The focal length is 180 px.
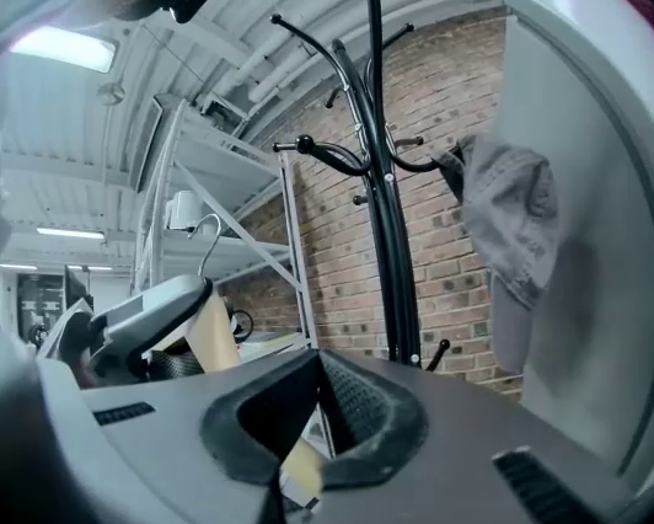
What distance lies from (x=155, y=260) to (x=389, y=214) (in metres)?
0.557

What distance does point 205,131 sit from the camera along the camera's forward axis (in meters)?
0.593

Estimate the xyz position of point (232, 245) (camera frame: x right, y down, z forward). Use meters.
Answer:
(-0.361, -0.064, 0.662)

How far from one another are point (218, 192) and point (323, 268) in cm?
79.4

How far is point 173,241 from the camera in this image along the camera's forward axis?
494 mm

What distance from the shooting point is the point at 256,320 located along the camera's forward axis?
121.0 cm

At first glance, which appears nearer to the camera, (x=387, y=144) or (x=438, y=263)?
(x=387, y=144)

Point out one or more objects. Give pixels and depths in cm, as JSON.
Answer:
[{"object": "coat rack", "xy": [385, 193], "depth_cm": 25.0}]

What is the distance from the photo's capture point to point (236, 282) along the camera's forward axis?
4.454ft

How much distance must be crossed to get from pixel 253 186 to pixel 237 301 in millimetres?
870

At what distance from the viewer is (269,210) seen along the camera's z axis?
116.1cm

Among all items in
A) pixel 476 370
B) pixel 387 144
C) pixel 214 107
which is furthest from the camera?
pixel 214 107

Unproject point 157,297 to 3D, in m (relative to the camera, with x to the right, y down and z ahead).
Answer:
(-0.113, 0.024, 0.096)

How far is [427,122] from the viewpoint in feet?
2.115

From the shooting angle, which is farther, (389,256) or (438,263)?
(438,263)

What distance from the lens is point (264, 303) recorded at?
116.4 centimetres

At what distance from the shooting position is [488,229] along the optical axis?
0.143 meters

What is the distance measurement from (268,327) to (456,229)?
115.1cm
